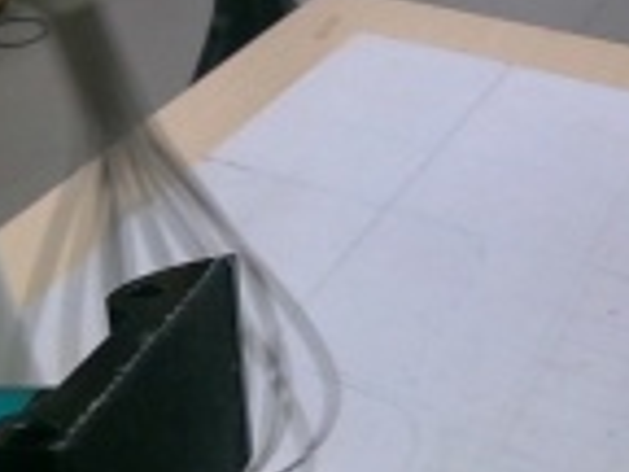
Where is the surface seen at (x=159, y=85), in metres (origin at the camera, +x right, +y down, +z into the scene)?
(-0.309, -0.311, 2.072)

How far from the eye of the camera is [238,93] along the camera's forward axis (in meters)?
0.72

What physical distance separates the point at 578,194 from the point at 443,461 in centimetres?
22.4

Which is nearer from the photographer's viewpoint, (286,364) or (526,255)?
(286,364)

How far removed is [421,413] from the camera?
1.449 ft

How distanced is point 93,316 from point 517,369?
221 mm

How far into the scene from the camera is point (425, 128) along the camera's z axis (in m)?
0.64

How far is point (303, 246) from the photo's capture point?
0.55 metres

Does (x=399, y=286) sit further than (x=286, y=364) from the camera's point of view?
Yes

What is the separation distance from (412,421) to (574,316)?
0.363ft

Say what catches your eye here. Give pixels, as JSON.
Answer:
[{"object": "blurred whisk", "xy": [150, 229]}]

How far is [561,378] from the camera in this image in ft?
1.48

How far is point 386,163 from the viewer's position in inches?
24.11

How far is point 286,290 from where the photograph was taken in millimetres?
522

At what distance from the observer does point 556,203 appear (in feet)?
1.85

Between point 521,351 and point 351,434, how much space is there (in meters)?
0.10

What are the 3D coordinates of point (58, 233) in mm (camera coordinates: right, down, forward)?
(-146, 0, 592)
